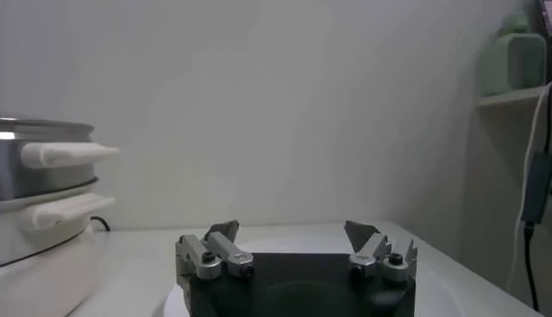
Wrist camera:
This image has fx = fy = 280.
Q: Which of the steamer near column 43, row 163 and the spot at pixel column 464, row 279 is at the front, depth-wise?
(a) the steamer near column 43, row 163 (b) the spot at pixel column 464, row 279
A: a
Q: Depth of the spot at pixel column 397, row 92 from the viewer?
(a) 645 mm (b) 985 mm
A: a
Q: Would you say the spot at pixel column 400, row 118 sits under 400 mm away from the camera?
(a) Yes (b) No
A: b
Q: Is the spot at pixel column 118, row 176 at less than 1000 mm from the camera?
(a) Yes (b) No
A: a
Q: Distance, the spot at pixel column 397, row 92 to the steamer near column 43, row 163?
(a) 642 mm (b) 320 mm (c) 160 mm
A: a
